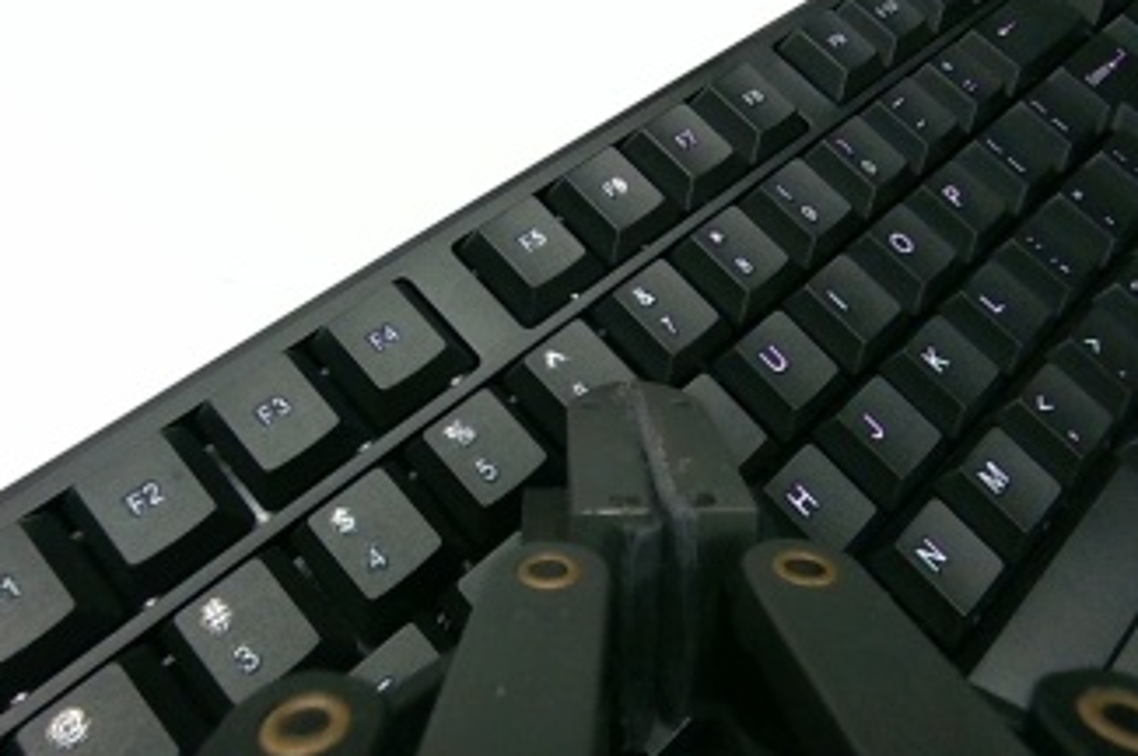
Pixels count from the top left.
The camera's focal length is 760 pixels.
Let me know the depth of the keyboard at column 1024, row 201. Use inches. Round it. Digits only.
6
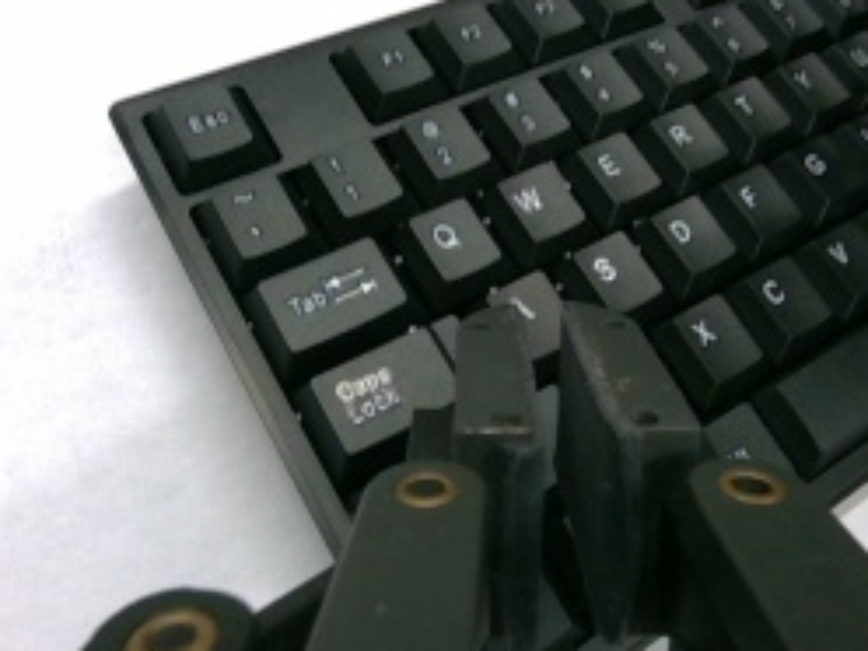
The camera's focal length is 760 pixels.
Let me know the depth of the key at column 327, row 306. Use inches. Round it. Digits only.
5
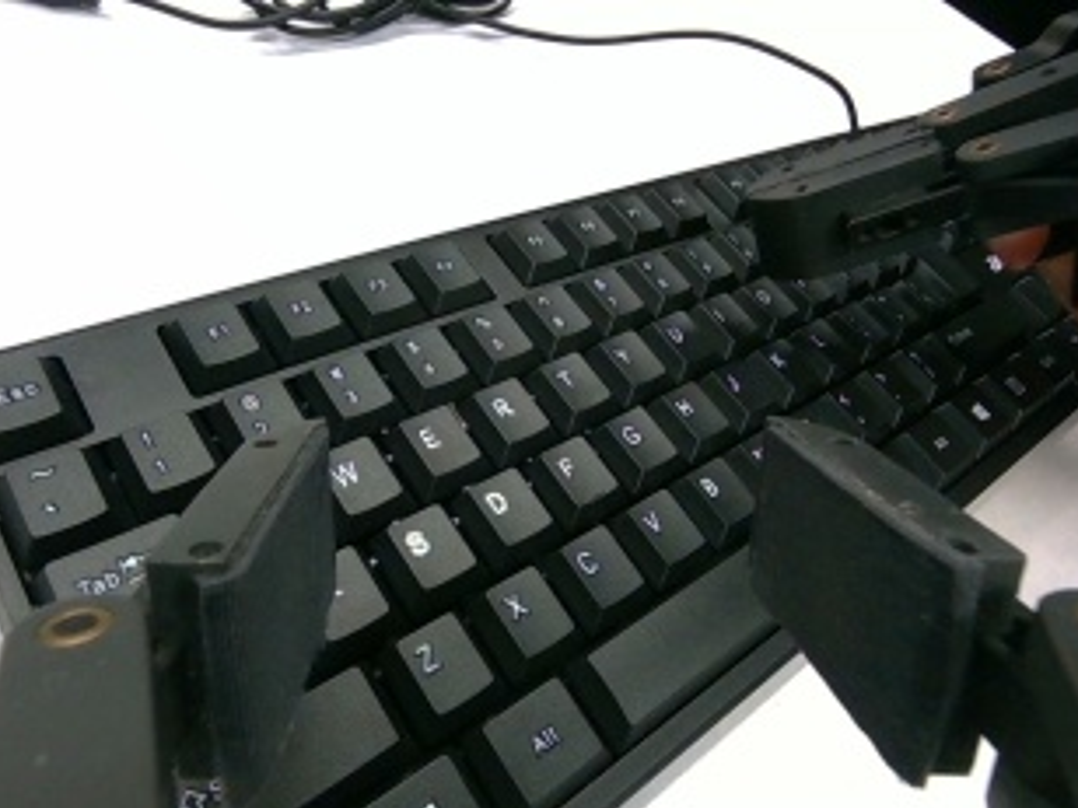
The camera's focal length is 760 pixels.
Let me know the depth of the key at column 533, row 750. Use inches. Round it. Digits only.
5
